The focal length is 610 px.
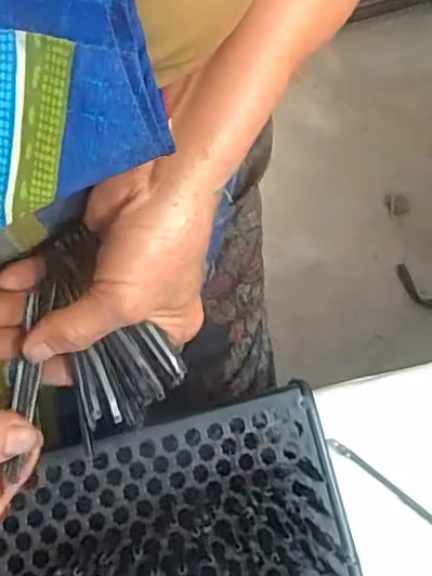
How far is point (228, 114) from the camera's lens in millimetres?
278

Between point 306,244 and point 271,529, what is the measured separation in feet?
2.504

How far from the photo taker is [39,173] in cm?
21.7

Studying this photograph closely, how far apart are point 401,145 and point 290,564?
90.5cm

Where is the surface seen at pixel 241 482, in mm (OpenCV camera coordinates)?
(13, 95, 331)

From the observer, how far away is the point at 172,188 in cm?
27.6

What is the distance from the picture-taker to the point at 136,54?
189mm

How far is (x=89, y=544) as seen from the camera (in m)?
0.322

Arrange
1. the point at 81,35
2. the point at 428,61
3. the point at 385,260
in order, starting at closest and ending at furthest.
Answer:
the point at 81,35, the point at 385,260, the point at 428,61

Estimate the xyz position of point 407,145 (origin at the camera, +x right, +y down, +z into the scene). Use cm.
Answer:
(34.5, -25.8, 108.4)

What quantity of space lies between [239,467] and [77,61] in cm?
22.3

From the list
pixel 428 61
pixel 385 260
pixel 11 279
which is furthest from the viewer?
pixel 428 61

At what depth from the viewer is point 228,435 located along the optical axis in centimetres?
33.4

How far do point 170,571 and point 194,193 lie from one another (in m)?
0.183

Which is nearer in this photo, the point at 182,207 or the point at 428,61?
the point at 182,207

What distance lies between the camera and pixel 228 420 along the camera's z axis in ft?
1.102

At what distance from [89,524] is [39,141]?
200 millimetres

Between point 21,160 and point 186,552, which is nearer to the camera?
point 21,160

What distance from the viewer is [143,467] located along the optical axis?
329 mm

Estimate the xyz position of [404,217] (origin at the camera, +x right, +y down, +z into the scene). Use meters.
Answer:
(0.317, -0.122, 1.035)

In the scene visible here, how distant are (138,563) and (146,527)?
0.051 feet

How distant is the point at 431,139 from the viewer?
1089 millimetres

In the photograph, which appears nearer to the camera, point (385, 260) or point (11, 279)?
point (11, 279)
